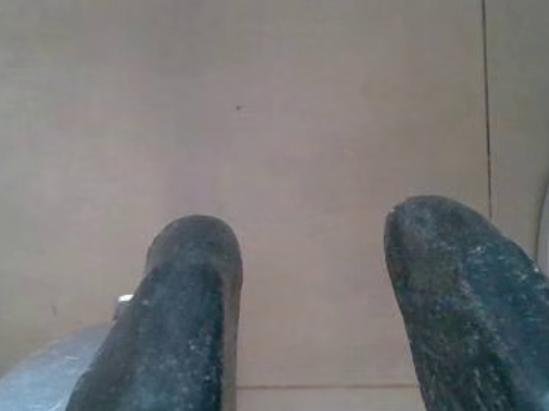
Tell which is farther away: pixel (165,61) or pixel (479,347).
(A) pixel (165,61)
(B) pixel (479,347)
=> (A) pixel (165,61)
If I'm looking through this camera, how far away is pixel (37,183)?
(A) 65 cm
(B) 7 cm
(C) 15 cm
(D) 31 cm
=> (A) 65 cm
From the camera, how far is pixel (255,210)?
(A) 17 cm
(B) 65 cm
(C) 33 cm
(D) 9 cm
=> (B) 65 cm
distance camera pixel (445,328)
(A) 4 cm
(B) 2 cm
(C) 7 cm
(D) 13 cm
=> (C) 7 cm
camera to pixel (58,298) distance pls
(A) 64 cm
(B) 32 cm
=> (A) 64 cm
